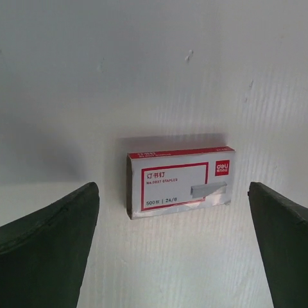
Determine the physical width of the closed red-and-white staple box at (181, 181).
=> about 1.5 inches
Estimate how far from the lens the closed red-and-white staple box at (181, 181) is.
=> about 6.5 inches
